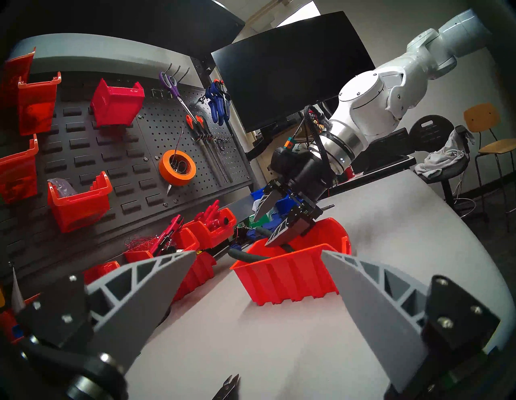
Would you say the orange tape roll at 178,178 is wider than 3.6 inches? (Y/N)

Y.

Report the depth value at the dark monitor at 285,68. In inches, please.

28 inches.

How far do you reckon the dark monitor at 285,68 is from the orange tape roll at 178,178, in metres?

0.58 metres.

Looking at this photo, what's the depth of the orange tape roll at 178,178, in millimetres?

579 millimetres.

